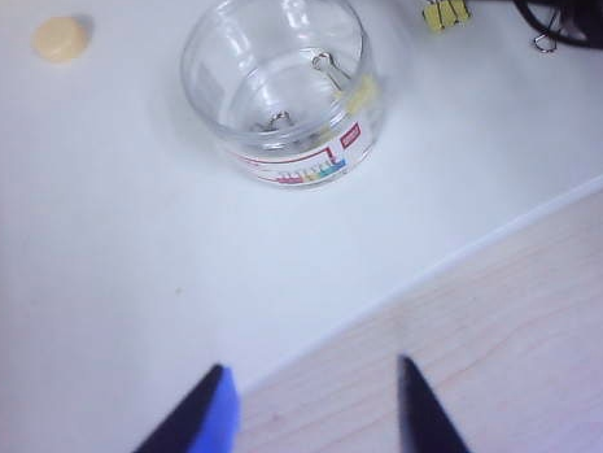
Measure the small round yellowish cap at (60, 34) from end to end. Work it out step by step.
Real size ≈ 3.2 cm
Edge pixels: (60, 17), (60, 61)
Apparent size = 61 − 17 = 44 px
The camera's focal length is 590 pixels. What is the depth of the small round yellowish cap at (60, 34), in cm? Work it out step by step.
Distance = focal length × real size ÷ apparent size = 590 × 3.2 ÷ 44 = 42.9 cm
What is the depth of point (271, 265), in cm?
32.3
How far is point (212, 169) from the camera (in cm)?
35.5
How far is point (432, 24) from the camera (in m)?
0.373
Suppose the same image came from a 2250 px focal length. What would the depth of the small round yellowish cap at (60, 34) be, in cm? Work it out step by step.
Distance = focal length × real size ÷ apparent size = 2250 × 3.2 ÷ 44 = 163.6 cm
